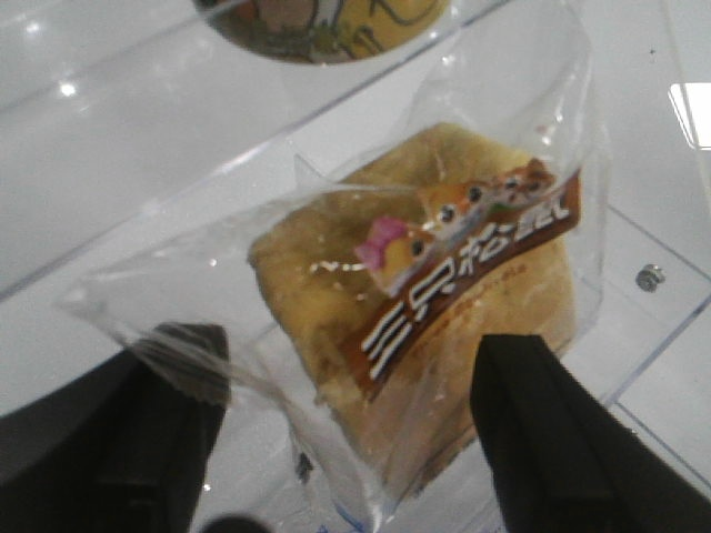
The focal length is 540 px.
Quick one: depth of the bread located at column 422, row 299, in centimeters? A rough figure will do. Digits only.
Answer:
11
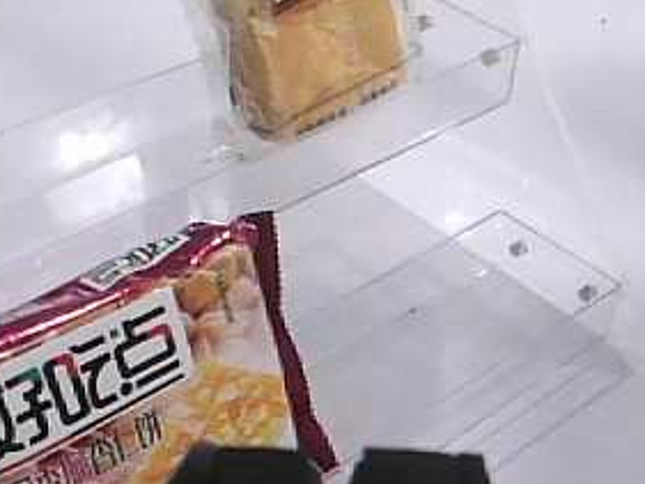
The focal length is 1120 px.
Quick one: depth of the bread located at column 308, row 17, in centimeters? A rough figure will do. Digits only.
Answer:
46
